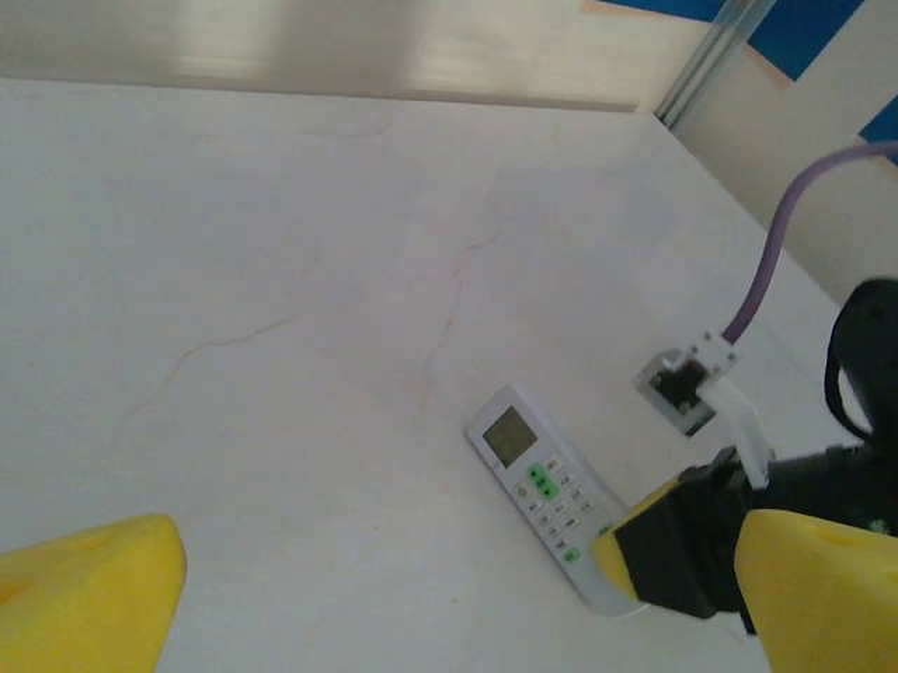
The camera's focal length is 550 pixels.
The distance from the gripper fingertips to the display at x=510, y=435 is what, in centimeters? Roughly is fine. 26 centimetres
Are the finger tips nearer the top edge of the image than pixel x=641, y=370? no
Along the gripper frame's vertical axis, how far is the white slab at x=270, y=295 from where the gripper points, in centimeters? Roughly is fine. 7 centimetres down
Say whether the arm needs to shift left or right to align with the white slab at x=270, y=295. left
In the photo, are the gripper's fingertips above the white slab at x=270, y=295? no
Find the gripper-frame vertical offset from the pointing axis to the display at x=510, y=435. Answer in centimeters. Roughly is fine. 14 centimetres down
